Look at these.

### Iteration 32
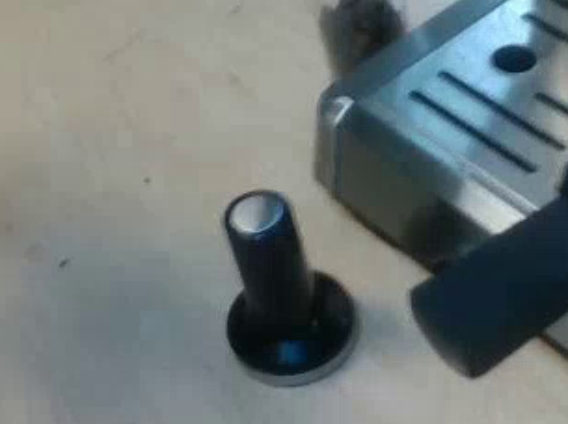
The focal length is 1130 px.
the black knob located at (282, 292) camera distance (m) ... 0.409

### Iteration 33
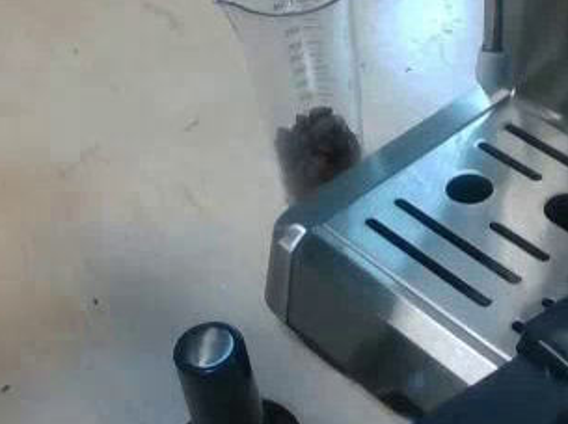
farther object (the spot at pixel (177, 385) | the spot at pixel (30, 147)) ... spot at pixel (30, 147)
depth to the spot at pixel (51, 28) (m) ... 0.682
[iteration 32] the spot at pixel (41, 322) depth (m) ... 0.475
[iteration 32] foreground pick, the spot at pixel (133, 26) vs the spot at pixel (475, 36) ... spot at pixel (475, 36)

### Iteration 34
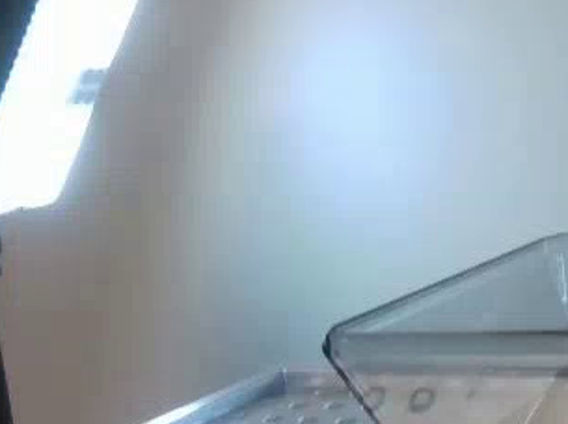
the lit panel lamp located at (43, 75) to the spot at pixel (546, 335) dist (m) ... 0.627
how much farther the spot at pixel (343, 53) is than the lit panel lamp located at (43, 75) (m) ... 0.432
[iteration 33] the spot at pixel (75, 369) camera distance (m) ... 0.485

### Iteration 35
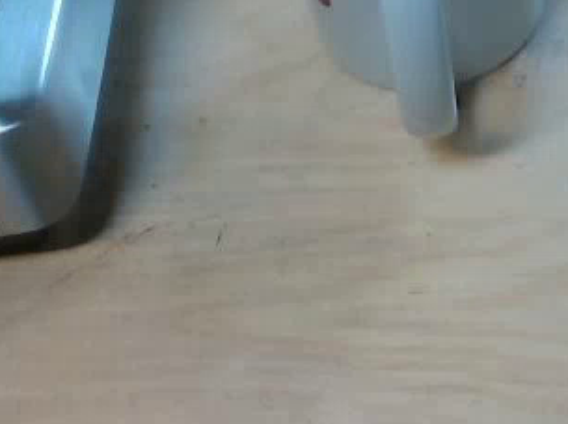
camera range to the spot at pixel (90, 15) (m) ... 0.387
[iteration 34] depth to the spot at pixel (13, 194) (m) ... 0.888
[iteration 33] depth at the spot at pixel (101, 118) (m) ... 0.613
